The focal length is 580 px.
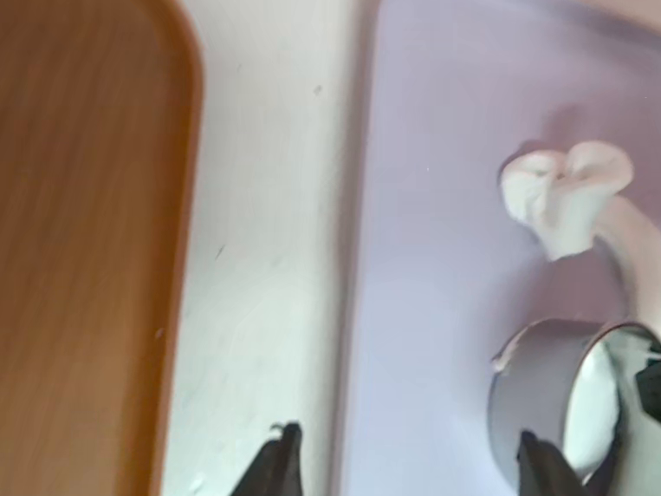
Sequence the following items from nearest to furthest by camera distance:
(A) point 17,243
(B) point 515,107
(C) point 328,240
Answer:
(A) point 17,243, (C) point 328,240, (B) point 515,107

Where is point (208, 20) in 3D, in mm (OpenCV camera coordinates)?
(-37, -67, 179)

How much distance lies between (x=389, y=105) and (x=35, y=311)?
4.74 inches

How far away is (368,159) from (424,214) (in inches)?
1.14

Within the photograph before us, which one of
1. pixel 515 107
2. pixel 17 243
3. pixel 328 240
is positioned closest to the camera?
pixel 17 243

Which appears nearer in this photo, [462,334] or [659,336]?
[462,334]

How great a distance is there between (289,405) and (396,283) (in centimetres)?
5.0

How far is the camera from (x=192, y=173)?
16.7 centimetres

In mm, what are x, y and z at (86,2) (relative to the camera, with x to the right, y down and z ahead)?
(-67, -65, 164)

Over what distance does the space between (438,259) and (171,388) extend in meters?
0.097

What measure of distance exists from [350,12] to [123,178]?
0.090 meters

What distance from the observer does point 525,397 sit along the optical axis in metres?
0.212

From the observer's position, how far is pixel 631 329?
0.220m

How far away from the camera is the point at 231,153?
184 mm

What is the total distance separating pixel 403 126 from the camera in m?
0.205

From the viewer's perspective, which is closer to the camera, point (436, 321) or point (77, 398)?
point (77, 398)

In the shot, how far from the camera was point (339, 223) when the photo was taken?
0.198 m

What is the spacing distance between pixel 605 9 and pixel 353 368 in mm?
189

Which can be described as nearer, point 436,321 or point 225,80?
point 225,80

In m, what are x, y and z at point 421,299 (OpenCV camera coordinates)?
(0.034, 0.016, 0.211)

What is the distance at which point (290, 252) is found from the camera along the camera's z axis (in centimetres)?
19.2

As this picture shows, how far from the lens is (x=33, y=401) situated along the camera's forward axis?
0.166 meters

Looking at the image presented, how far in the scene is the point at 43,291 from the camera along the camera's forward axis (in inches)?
6.50
